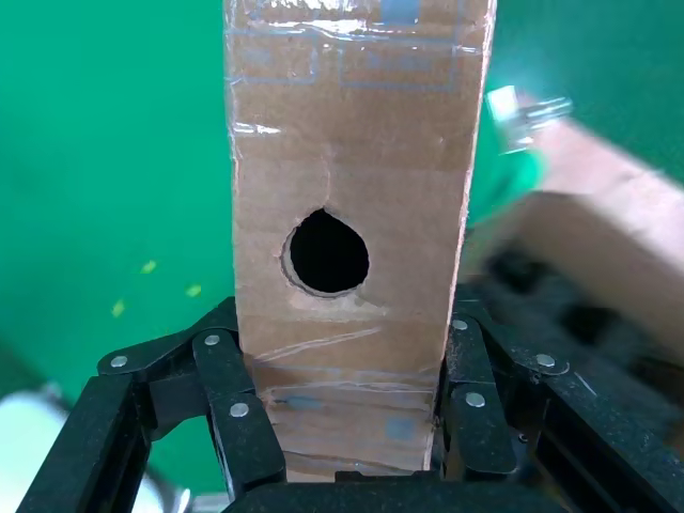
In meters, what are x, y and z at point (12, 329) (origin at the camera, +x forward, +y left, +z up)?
(0.548, 0.398, -0.088)

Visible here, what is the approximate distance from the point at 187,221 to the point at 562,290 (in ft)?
1.34

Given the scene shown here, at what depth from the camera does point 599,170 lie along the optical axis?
44.5 cm

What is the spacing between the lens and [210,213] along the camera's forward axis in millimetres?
519

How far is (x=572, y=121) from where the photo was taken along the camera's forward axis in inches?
18.38

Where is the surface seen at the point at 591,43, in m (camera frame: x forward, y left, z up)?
(0.464, -0.246, 0.210)

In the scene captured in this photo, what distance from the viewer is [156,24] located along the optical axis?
517 millimetres

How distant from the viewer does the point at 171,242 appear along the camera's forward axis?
0.53 meters

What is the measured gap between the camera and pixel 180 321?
526mm

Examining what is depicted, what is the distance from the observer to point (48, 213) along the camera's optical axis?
21.25 inches

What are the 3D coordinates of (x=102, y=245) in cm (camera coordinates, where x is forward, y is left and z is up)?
(53.4, 27.9, 1.3)

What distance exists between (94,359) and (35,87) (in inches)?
12.88

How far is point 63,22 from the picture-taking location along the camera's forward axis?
1.736 feet

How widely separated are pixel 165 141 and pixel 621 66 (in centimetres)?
48.1

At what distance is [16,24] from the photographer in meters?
0.54

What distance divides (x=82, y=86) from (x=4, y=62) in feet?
0.34

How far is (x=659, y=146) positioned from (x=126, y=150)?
56.1 cm

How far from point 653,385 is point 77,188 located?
659 millimetres
